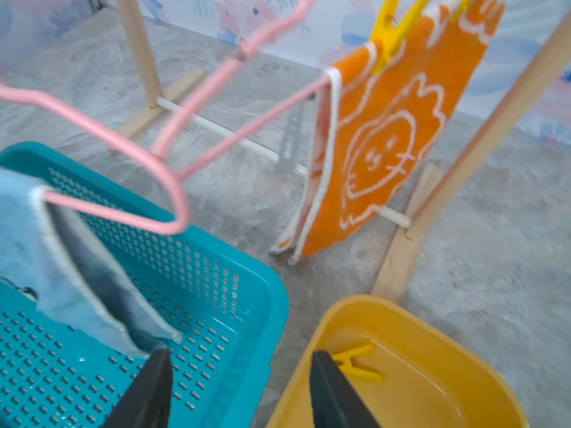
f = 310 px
At what distance from the camera does the yellow bin near (443, 404) appear? Report lengths in centimetres. Digits only.
Answer:
28.8
Is the yellow clothespin near (373, 376) to the gripper's left or to its right?
Answer:
right
Camera-to-yellow clothespin near (373, 376) range? Report lengths in centimetres. Digits only.
Answer:
29.5
How far across, left or right, is the yellow bin near (443, 404) from the jaws? Report lengths in centimetres. Digits only. Count right as positive.
Answer:
18.2
Say whether I should move up or down, in my camera's view, to point at the yellow clothespin near (373, 376).
Answer:
down
